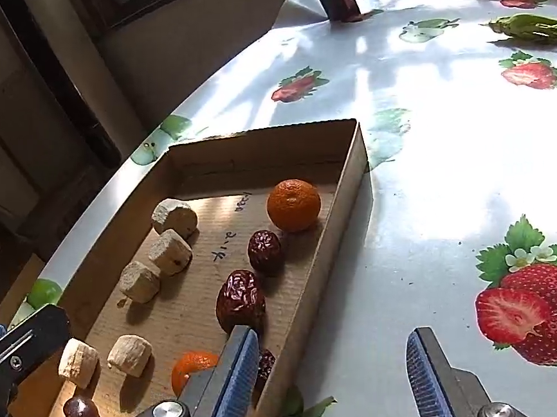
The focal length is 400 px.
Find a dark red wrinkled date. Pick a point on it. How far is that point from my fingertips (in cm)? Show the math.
Where the fingertips would meet: at (333, 341), depth ≈ 12.9 cm
Dark red wrinkled date: at (240, 298), depth ≈ 21.1 cm
Forward = object depth - fingertip depth = 21.1 - 12.9 = 8.2 cm
Right of the fingertips ≈ -5.0 cm
Down from the fingertips ≈ 0.0 cm
Distance = √(forward² + right² + down²) = √(8.2² + (-5.0)² + 0.0²) = 9.6 cm
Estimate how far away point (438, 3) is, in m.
0.526
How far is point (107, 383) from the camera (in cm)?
22.7
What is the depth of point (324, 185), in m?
0.294
